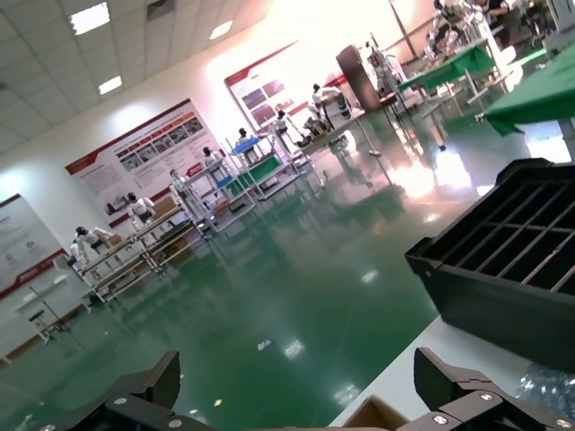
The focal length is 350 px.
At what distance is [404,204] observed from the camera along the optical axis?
3.42 metres

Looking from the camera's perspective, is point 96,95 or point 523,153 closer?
point 523,153

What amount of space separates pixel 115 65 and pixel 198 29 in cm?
162.2

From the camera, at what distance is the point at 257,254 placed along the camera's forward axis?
438.8 centimetres

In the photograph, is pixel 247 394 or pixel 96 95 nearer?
pixel 247 394

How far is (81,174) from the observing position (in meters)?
6.71

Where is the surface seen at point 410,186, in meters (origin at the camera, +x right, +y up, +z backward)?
(1.324, 0.291, -3.732)

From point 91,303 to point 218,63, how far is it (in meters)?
5.44

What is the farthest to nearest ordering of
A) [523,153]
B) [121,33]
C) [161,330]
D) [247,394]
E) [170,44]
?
[170,44]
[121,33]
[161,330]
[523,153]
[247,394]

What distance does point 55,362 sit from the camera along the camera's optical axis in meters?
4.73

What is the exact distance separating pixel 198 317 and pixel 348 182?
271.2cm

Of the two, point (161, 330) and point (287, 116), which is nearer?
point (161, 330)

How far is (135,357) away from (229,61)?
6.24 m

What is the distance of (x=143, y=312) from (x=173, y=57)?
489.3 centimetres

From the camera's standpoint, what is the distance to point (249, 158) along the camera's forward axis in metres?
6.87

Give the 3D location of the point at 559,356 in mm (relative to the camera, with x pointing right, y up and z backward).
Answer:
(350, -182, -446)

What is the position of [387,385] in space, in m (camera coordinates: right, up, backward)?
(0.177, -0.298, -0.606)

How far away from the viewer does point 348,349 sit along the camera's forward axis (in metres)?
2.06

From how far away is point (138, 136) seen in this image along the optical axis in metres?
7.08

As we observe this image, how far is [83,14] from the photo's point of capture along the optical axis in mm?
4316

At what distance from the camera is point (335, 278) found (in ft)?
9.43

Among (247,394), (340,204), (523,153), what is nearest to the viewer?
(247,394)

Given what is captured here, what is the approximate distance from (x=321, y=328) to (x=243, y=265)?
2.03 m
